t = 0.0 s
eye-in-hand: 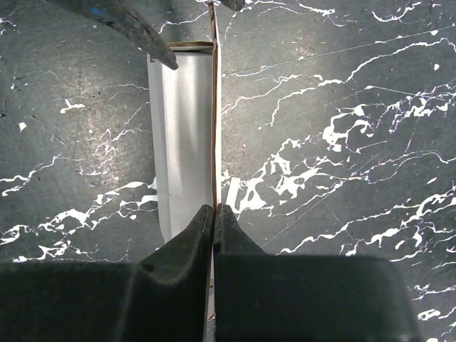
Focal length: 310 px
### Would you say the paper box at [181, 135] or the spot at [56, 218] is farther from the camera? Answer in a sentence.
That would be the spot at [56, 218].

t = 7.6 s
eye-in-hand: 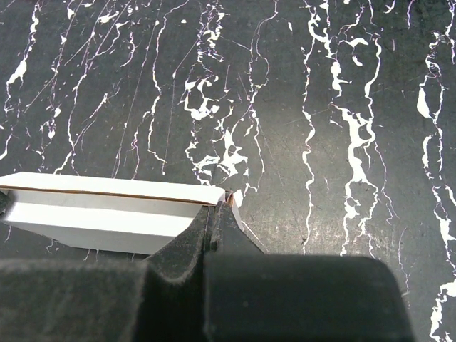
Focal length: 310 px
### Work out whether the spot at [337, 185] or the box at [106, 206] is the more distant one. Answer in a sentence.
The spot at [337, 185] is farther.

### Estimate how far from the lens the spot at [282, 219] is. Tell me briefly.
Estimated at 22.9cm.

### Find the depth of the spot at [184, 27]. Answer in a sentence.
The depth is 29.8cm.

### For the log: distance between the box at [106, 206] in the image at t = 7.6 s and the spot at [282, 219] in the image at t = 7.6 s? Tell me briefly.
Just about 12.6cm.

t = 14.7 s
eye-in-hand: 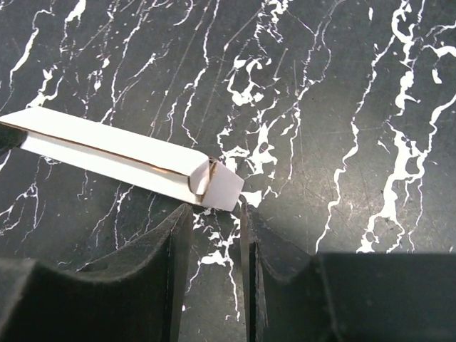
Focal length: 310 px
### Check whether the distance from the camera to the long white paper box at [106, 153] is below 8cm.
No.

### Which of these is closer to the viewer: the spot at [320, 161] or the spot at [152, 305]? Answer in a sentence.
The spot at [152, 305] is closest.

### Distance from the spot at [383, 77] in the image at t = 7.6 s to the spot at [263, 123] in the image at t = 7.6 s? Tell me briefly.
About 10.9cm, straight-line.

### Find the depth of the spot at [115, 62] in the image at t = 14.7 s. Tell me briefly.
Maybe 28.0cm.

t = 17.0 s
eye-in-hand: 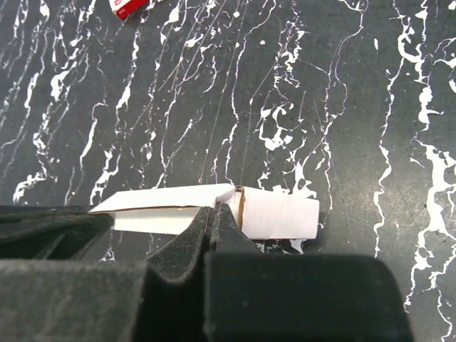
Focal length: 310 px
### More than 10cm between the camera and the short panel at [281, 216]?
Yes.

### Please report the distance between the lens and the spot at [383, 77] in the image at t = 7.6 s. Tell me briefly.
25.8cm or so.

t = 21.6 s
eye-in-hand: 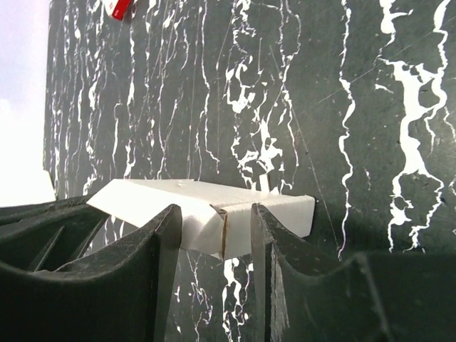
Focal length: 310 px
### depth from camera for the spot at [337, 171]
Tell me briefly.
19.2cm, roughly.

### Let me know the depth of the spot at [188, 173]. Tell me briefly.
Roughly 29.9cm from the viewpoint.

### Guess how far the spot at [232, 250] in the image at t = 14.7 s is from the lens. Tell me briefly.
Maybe 23.2cm.

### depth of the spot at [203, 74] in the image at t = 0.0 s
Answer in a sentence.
It's roughly 14.0cm from the lens.

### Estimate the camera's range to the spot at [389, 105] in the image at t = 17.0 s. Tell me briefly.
Around 24.2cm.

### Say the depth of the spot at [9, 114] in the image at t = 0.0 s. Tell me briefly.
Close to 20.3cm.

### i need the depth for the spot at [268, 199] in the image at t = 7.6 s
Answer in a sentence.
It's roughly 23.5cm from the lens.

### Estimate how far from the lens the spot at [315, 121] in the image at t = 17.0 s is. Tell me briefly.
Around 26.4cm.

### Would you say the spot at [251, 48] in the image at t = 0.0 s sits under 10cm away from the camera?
No.

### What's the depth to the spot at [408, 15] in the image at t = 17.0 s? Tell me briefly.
Depth: 25.1cm.

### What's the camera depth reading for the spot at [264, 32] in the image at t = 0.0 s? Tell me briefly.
21.7cm from the camera.

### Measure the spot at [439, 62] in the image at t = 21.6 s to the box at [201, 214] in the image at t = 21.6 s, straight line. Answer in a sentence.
It's about 14.3cm.

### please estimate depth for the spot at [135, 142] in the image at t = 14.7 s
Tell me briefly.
Maybe 16.8cm.

